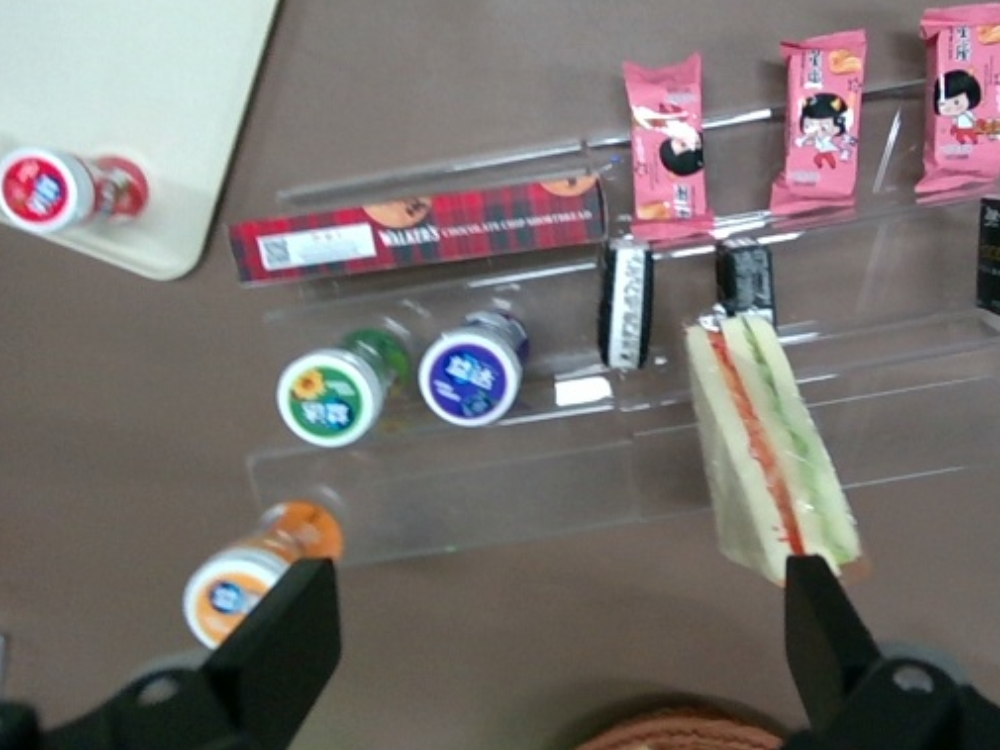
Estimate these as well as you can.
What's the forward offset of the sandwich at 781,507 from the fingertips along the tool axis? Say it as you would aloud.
twenty-one centimetres
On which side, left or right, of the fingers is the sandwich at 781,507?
right
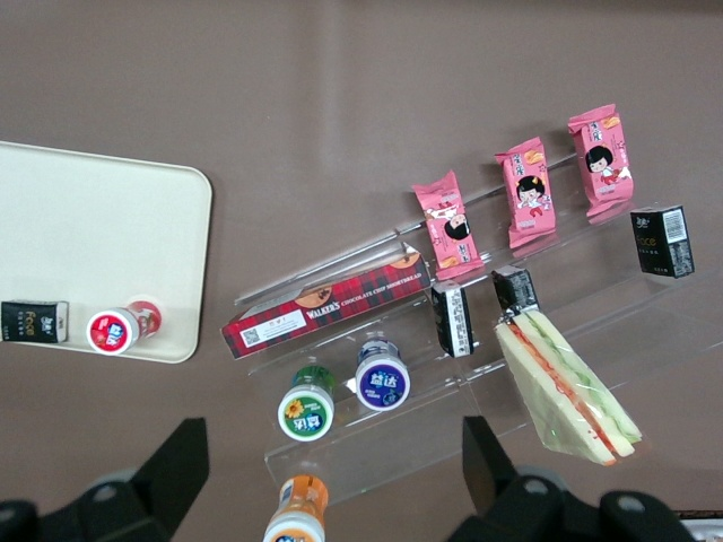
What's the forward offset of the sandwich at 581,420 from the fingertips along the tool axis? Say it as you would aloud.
twenty centimetres
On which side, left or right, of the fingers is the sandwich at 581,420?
right
